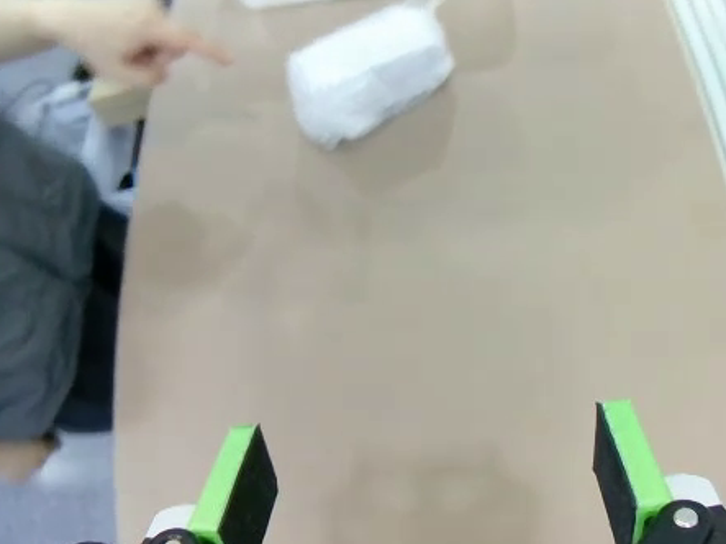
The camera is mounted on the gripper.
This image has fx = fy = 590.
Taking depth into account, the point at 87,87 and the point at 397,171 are 160.1 centimeters apart.
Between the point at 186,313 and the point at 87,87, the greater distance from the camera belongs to the point at 87,87.
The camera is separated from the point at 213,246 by 56.6 centimeters.
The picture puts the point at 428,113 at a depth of 56.7 centimeters.
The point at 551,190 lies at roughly 51.7 centimeters from the camera.
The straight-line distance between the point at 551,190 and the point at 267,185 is 27.0 centimeters.
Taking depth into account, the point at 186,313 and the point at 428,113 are 30.2 centimeters apart.
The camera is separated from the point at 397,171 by 55.2 centimeters.
